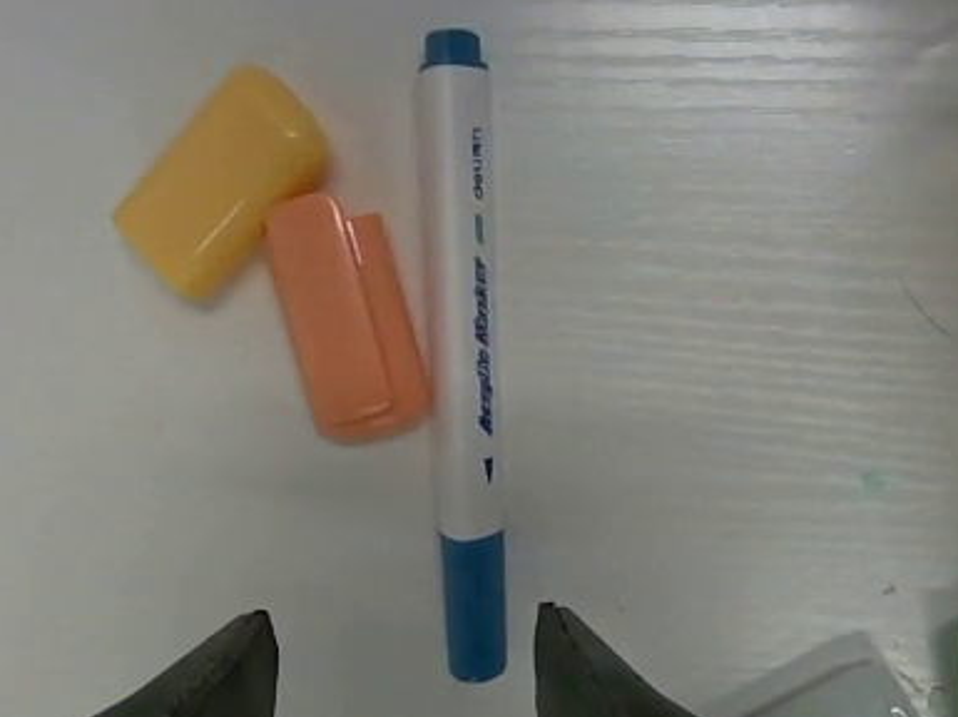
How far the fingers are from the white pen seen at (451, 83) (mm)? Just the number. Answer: 100
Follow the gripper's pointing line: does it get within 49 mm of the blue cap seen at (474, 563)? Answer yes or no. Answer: Yes.
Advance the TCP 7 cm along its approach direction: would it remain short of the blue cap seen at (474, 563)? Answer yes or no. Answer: No.
